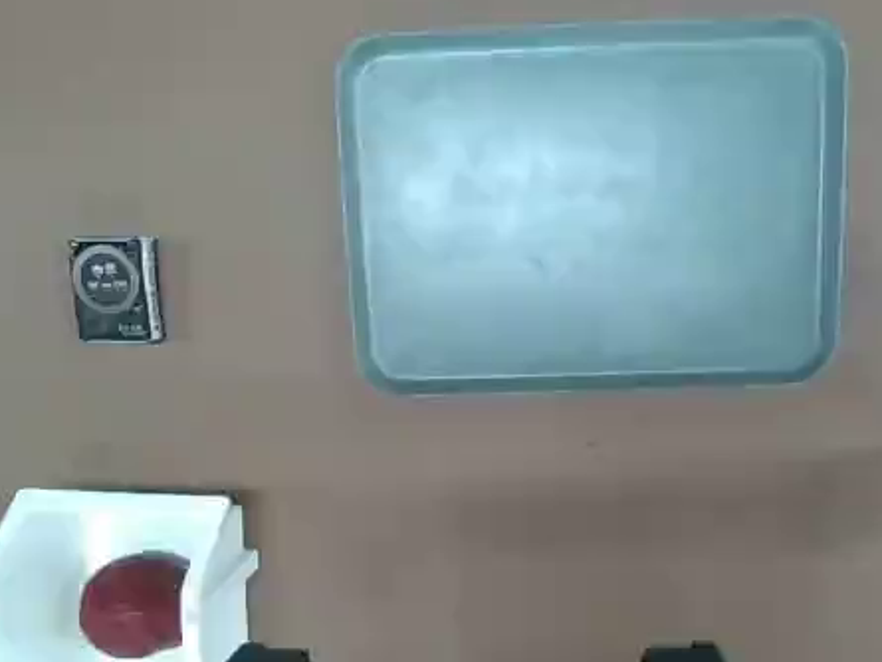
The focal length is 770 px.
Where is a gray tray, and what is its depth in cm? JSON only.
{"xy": [587, 203], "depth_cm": 54.5}
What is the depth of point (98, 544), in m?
0.606
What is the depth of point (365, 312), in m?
0.564
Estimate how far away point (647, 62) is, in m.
0.526
